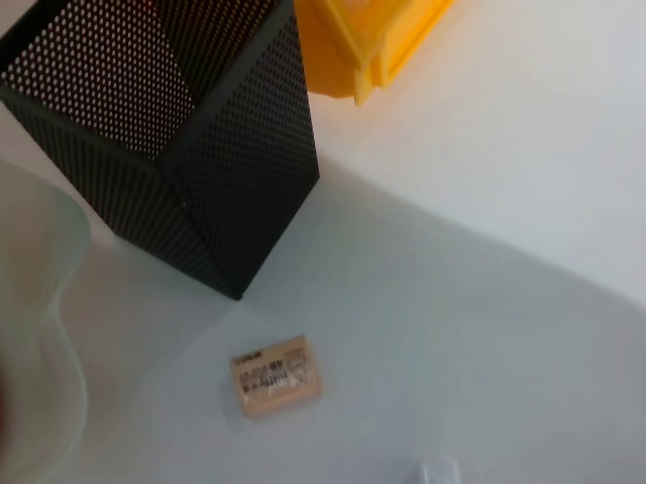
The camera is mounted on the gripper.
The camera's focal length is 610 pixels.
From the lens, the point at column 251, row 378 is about 239 millimeters away.
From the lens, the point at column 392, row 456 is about 233 millimeters away.
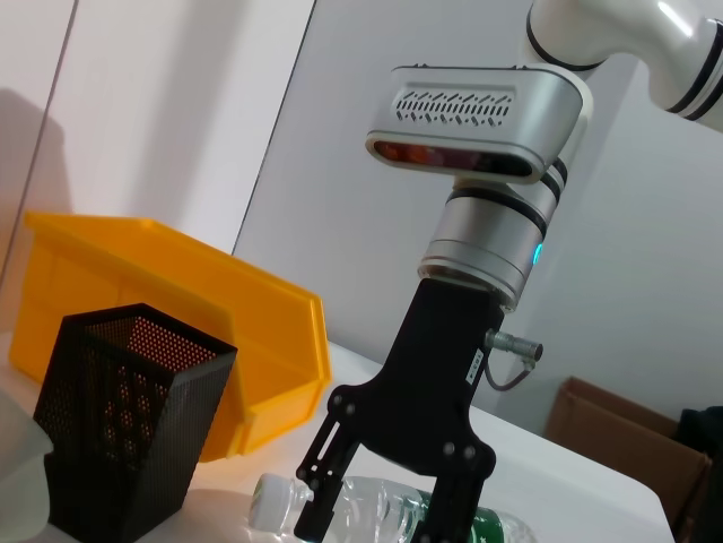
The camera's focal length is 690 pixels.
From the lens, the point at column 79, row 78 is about 543 millimeters away.
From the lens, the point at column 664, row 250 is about 2612 millimeters away.
